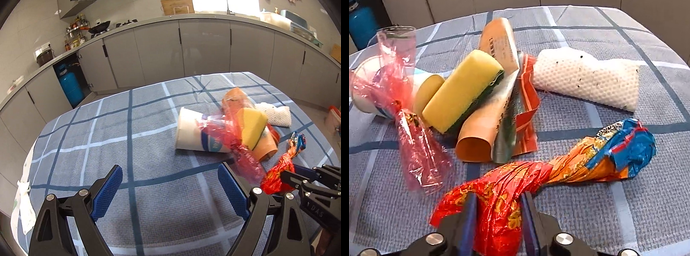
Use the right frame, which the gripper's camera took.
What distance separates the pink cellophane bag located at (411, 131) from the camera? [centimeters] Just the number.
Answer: 14.6
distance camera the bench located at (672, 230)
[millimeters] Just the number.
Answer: 102
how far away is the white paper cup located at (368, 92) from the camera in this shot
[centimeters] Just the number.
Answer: 14.9
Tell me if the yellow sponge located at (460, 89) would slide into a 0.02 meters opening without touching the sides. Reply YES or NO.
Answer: NO
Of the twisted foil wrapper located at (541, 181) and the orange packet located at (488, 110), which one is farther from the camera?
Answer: orange packet
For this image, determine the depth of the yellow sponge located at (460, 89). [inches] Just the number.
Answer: 6.1
